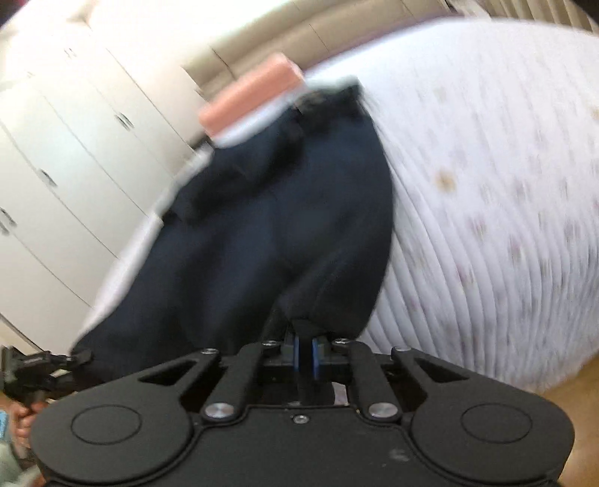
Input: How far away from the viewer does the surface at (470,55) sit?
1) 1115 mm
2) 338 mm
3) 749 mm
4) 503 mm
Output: 2) 338 mm
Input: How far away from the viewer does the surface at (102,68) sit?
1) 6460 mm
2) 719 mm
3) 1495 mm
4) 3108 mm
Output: 3) 1495 mm
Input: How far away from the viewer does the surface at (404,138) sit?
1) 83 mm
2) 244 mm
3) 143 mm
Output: 2) 244 mm
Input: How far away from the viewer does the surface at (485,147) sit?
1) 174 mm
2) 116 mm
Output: 1) 174 mm
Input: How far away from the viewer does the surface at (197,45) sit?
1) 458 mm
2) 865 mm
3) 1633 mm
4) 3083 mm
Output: 3) 1633 mm
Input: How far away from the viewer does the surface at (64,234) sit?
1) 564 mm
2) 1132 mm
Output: 2) 1132 mm
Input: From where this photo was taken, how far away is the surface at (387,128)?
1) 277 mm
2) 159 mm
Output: 1) 277 mm
